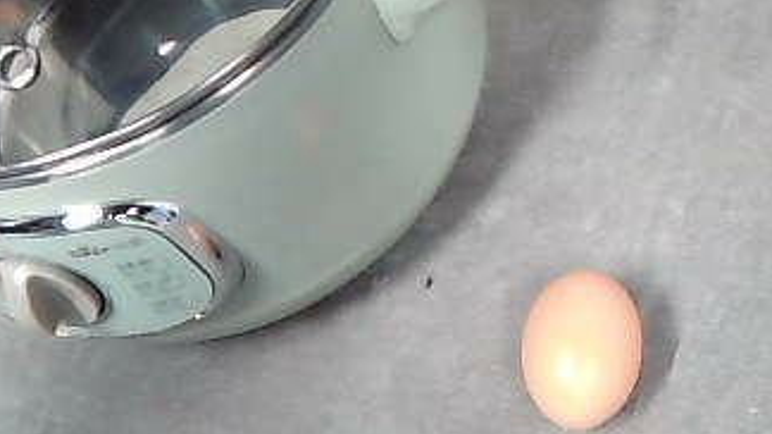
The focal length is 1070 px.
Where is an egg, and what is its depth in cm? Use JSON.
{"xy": [580, 349], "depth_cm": 36.9}
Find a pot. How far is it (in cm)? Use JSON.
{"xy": [141, 41], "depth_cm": 48.2}
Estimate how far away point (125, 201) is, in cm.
34.3
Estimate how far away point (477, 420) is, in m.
0.405
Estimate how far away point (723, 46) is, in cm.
45.3
